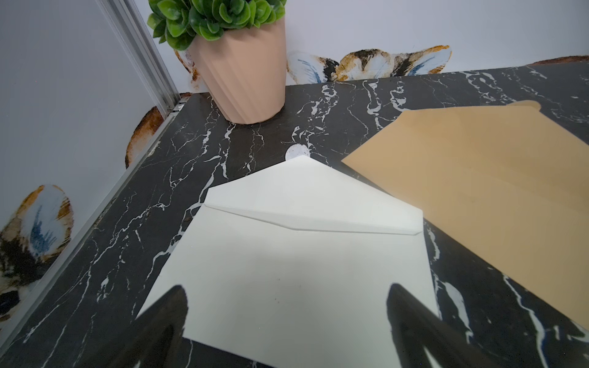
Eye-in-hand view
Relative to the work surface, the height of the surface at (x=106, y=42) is 103mm.
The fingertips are 71mm off the work surface.
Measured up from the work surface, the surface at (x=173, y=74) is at 23mm.
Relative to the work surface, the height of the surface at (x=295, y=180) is 19mm.
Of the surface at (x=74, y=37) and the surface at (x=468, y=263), the surface at (x=468, y=263) is lower.
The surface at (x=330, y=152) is 0mm above the work surface.
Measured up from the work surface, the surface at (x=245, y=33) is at 115mm.
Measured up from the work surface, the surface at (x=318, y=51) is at 37mm.
